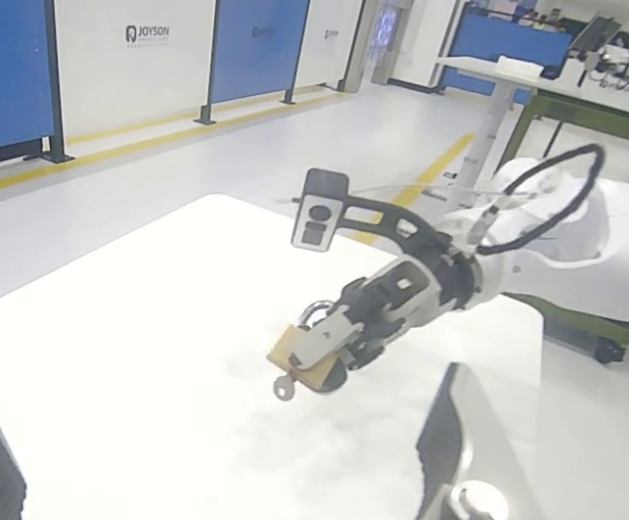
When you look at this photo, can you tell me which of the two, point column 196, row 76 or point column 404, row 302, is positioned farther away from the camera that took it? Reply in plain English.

I'd go with point column 196, row 76.

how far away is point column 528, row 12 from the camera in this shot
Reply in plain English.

Estimated at 5.35 meters.

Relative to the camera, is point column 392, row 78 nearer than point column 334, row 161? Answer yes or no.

No.

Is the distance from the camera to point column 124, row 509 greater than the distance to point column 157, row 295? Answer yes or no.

No.

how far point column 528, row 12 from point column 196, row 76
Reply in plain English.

~3.64 meters

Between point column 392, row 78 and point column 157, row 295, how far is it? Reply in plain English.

Looks like 5.73 meters.

